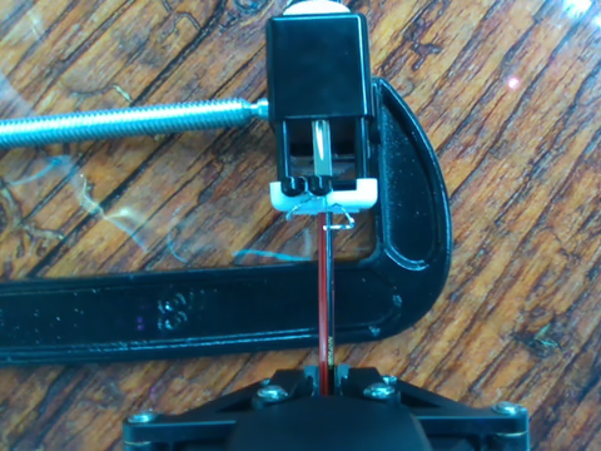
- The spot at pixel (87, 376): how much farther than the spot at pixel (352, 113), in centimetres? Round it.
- About 9 centimetres
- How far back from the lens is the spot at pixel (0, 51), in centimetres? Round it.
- About 33 centimetres
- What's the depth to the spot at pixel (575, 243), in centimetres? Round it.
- About 30 centimetres
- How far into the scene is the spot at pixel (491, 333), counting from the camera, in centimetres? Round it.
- About 30 centimetres
